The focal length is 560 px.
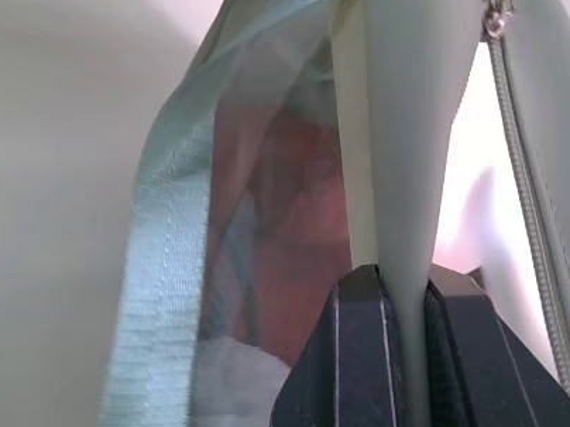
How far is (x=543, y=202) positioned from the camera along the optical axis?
102 millimetres

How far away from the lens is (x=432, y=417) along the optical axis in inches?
2.57

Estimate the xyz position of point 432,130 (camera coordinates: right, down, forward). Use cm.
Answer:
(2.4, -1.4, 9.1)

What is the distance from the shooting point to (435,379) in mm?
66

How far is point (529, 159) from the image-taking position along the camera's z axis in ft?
0.351

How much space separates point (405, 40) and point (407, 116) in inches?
0.55

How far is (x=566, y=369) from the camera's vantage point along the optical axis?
8.5 centimetres

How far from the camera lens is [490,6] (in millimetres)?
114

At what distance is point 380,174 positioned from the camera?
0.287 ft

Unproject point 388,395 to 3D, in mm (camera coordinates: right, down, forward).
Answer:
(11, 20, 59)

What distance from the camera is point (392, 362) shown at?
0.063 m

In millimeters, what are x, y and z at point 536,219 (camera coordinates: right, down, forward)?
(47, 1, 100)

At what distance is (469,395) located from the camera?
58mm
